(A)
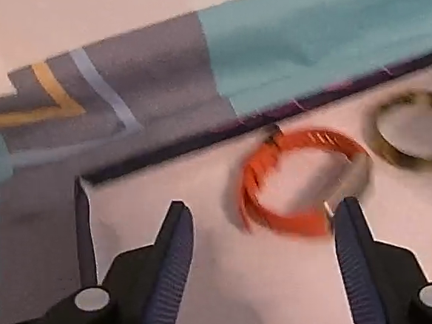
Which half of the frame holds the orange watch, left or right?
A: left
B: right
B
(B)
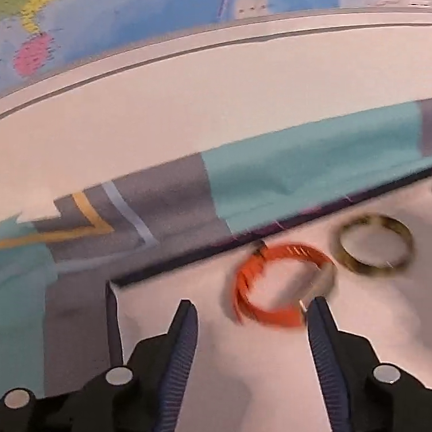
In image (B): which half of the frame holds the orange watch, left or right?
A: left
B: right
B
